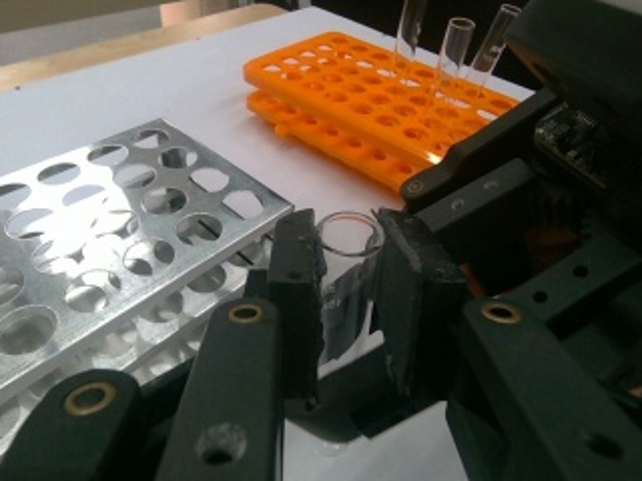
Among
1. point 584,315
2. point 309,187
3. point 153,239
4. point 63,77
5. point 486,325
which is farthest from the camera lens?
point 63,77

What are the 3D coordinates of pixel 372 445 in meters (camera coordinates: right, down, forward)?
(0.022, 0.089, 0.189)

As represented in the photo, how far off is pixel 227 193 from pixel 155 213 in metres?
0.032

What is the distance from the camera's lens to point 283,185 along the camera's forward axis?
0.315 meters

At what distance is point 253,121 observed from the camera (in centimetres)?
37.0

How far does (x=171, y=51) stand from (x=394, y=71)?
249mm

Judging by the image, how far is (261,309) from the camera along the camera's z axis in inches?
2.97

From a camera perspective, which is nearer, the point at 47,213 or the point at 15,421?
the point at 15,421

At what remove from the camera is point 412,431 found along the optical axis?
0.640ft

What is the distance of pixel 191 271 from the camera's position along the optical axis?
6.22 inches

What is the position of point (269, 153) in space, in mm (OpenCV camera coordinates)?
(-41, -69, 340)

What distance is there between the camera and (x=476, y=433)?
72 millimetres

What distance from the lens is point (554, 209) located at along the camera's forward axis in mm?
122

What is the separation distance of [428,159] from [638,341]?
7.86 inches

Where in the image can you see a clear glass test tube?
(348, 263)

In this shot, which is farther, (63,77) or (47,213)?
(63,77)

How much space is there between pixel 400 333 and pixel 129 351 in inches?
4.79

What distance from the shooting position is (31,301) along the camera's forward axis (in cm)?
13.9
